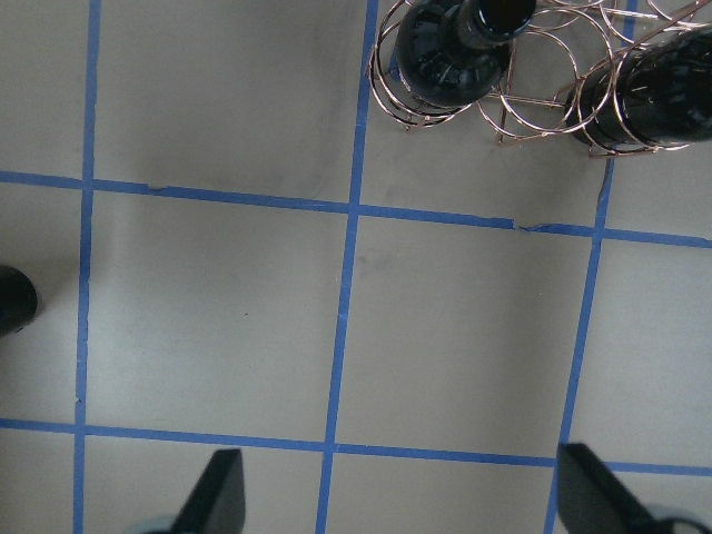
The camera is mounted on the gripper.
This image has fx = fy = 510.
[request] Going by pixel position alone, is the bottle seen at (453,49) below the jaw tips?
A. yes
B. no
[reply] B
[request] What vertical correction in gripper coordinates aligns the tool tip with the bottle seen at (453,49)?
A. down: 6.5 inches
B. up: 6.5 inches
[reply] B
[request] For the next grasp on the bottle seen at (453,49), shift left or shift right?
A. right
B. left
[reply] A
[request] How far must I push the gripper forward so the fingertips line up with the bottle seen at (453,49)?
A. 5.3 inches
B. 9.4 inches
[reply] A
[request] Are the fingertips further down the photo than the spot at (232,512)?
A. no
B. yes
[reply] A
